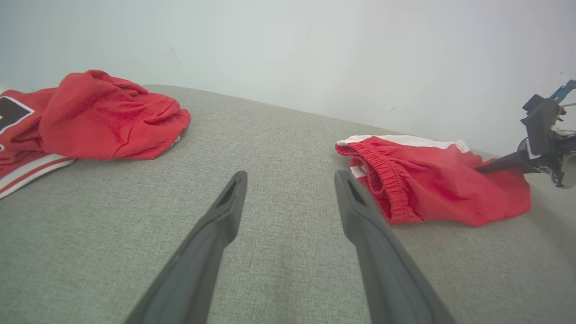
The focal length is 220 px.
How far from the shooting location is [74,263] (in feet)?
0.502

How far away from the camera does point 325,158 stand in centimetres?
29.0

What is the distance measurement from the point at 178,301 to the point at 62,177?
0.809ft

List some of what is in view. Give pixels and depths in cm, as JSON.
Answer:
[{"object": "plain white wall", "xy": [288, 45], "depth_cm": 51.2}]

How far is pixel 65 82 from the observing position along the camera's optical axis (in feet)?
0.673

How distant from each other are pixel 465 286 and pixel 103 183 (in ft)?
1.150

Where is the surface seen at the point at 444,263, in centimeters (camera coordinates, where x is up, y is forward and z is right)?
(-8.6, 20.2, 14.7)

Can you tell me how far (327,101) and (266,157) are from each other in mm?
378

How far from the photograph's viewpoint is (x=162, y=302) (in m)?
0.054

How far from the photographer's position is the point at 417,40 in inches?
19.26

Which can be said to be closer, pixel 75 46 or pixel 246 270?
pixel 246 270

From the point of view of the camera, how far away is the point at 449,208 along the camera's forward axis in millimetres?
221

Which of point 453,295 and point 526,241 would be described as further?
point 526,241

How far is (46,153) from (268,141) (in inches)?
9.23

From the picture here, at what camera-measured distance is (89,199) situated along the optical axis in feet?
0.628

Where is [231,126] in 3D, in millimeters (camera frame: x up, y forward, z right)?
(67, 320, -83)

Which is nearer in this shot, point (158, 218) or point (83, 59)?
point (158, 218)

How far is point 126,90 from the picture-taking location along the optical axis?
248mm
